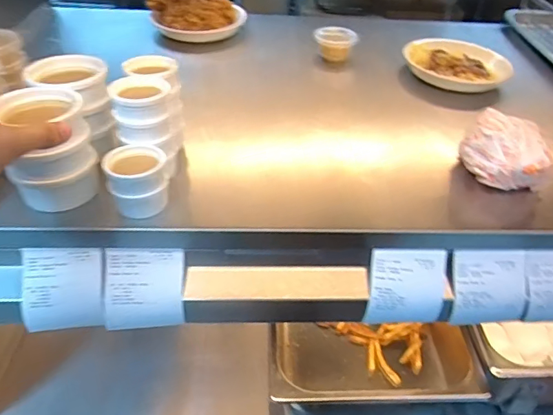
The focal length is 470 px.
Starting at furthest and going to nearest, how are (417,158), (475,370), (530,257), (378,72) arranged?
(378,72) → (475,370) → (417,158) → (530,257)

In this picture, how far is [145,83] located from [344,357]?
1.893 ft

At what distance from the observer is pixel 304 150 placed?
1.905 feet

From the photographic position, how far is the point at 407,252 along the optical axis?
1.613 ft

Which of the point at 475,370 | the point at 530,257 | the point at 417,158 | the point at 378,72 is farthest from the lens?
the point at 378,72

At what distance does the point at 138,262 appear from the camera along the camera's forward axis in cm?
49.1

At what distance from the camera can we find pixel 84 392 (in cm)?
77.5

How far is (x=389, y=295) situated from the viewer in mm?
490

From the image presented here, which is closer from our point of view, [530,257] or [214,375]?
[530,257]

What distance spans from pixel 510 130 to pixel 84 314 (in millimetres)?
491

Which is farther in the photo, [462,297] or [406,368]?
[406,368]

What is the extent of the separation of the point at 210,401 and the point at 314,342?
0.205 metres

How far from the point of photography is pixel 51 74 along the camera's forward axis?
518mm

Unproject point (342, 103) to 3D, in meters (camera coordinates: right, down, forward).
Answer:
(0.098, -0.153, 0.684)

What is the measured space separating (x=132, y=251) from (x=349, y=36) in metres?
0.517

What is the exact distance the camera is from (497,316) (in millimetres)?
496

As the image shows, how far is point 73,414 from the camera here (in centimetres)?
75.4

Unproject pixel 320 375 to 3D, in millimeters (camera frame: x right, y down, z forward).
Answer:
(75, 285, 793)

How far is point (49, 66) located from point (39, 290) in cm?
23.8

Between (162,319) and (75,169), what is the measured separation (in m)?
0.181

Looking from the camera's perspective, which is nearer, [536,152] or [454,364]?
[536,152]

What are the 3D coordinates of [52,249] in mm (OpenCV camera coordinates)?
(-230, 44, 494)

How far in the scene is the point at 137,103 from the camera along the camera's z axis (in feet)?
1.558
